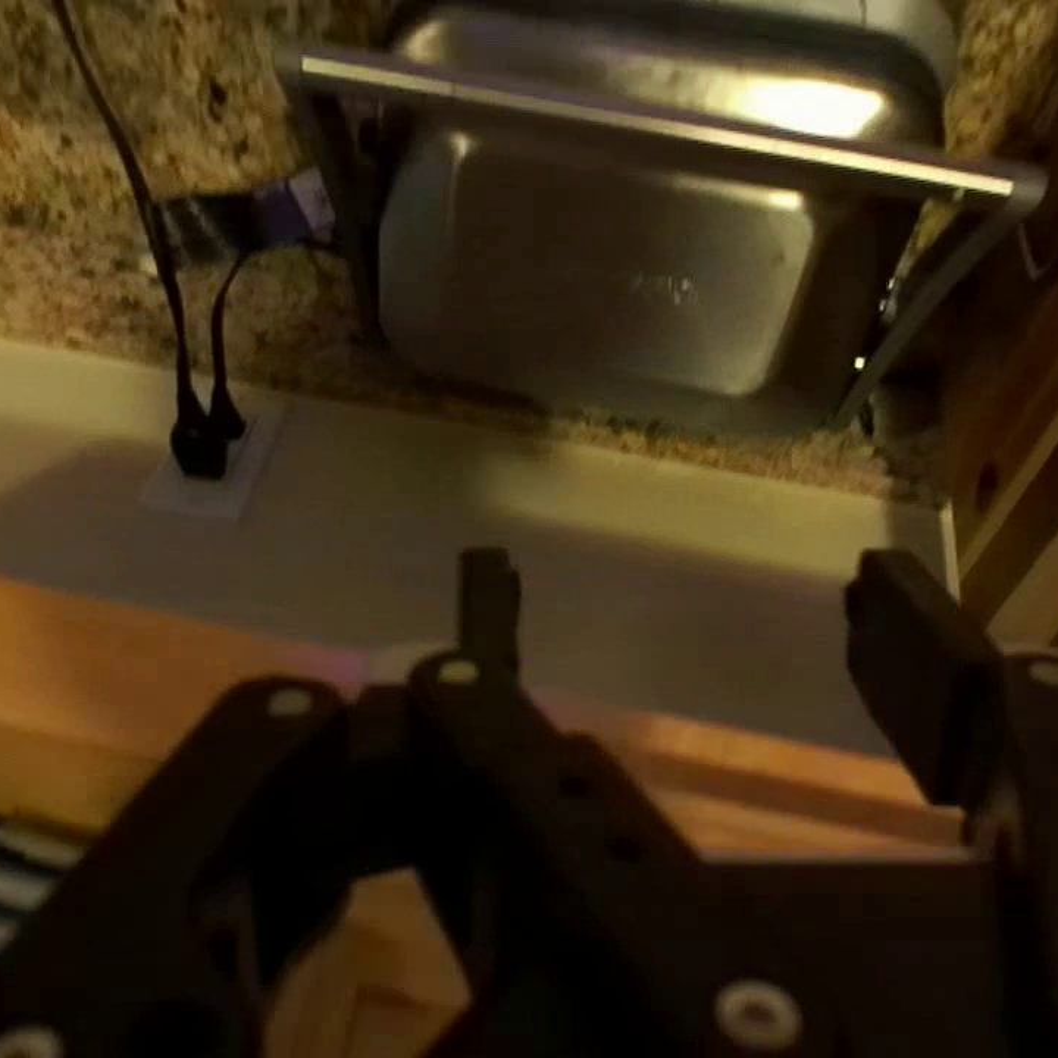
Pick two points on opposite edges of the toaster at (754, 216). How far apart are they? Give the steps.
Physical size ≈ 35.4 cm
Edge pixels: (338, 216), (1024, 216)
Size in the image = 1024 - 338 = 686 px
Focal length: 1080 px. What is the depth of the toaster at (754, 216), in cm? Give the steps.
Depth = focal length · physical size / size in the image = 1080 · 35.4 / 686 = 55.7 cm
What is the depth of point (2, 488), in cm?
71.8
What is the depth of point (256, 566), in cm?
69.0
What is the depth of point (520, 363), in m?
0.648
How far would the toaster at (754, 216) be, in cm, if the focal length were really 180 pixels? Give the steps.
Depth = focal length · physical size / size in the image = 180 · 35.4 / 686 = 9.3 cm
